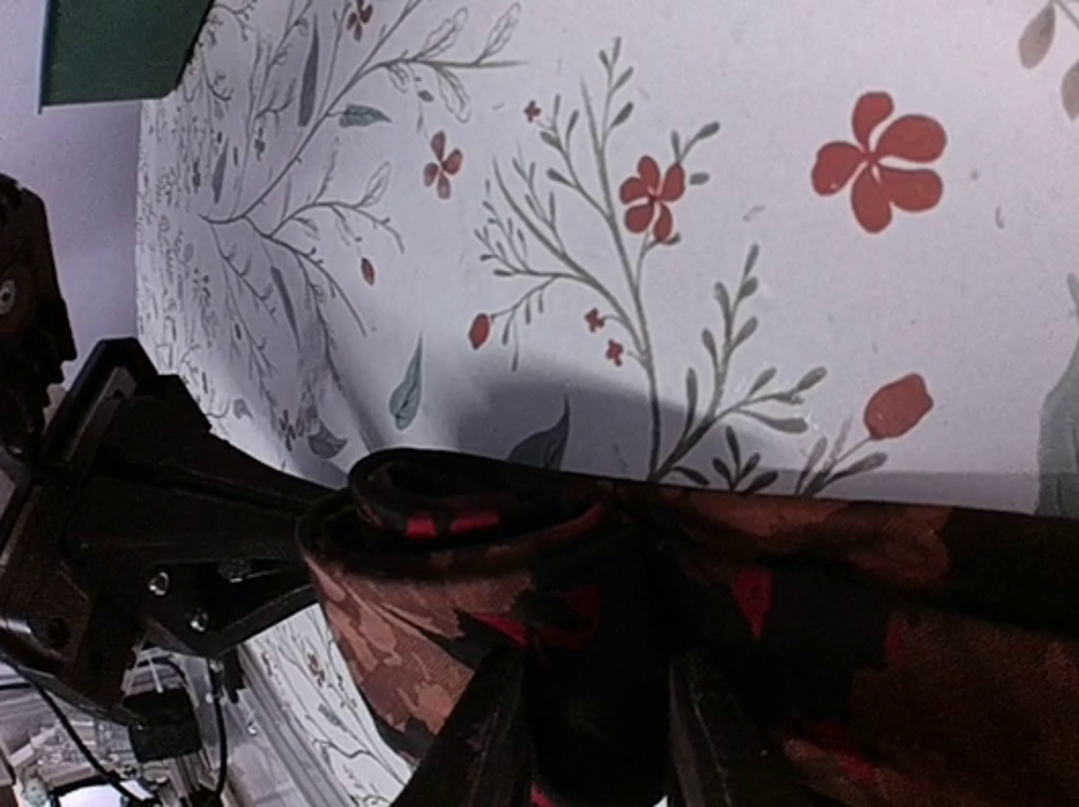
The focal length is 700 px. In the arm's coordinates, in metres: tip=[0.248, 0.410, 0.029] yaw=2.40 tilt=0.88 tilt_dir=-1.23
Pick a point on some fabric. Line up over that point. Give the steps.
Fabric: pixel (590, 677)
Where the gripper would land: (598, 677)
Error right in the picture ≈ 0.004 m
Error up in the picture ≈ 0.005 m
Picture right, in the arm's axes = (cos(yaw), sin(yaw)) = (cos(2.40), sin(2.40)) = (-0.737, 0.675)
Picture up, in the arm's axes = (-sin(yaw), cos(yaw)) = (-0.675, -0.737)
Move = error right × picture right + error up × picture up = 0.004 × (-0.737, 0.675) + 0.005 × (-0.675, -0.737) = (-0.006, -0.001) m
Target = tip + move = (0.248, 0.410) + (-0.006, -0.001) = (0.242, 0.409) m
Length of the move = √((-0.006)² + (-0.001)²) = 0.006 m
Lined up to begin with (within 0.02 m)? 0.006 < 0.02, so yes
